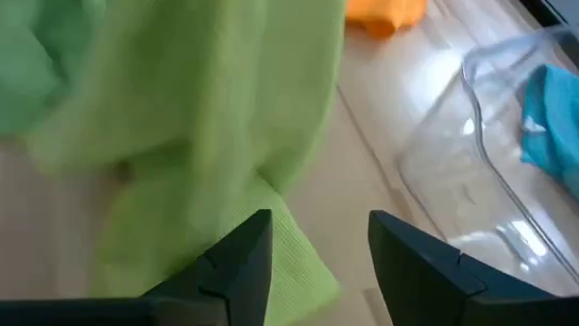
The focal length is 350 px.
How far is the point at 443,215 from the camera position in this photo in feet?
0.918

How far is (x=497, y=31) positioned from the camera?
17.17 inches

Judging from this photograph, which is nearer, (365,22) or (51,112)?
(51,112)

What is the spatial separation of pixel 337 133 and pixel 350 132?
1.2cm

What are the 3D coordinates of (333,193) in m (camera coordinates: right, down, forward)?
(0.034, 0.024, 0.269)

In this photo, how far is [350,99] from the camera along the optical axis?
0.321 m

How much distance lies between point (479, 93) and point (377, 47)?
121mm

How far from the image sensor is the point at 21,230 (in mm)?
210

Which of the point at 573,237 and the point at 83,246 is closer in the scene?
the point at 83,246

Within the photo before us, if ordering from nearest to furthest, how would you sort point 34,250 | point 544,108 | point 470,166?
point 34,250, point 470,166, point 544,108

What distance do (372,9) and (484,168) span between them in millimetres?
193

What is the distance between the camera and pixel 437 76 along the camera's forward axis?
365 millimetres

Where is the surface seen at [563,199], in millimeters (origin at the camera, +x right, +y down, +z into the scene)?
(260, 34, 317)

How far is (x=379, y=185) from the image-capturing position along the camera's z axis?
0.924ft

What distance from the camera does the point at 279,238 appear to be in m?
0.207

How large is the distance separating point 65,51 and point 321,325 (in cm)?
26.2

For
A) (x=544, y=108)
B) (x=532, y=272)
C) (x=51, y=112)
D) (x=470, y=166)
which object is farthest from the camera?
(x=544, y=108)

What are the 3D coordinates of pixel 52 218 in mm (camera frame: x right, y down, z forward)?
(-148, 35, 217)

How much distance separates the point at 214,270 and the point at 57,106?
23.1cm

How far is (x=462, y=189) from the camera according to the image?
0.976 ft

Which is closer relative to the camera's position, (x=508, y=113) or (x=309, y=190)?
(x=309, y=190)

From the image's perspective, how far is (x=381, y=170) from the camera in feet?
0.950

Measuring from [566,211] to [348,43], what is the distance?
264mm
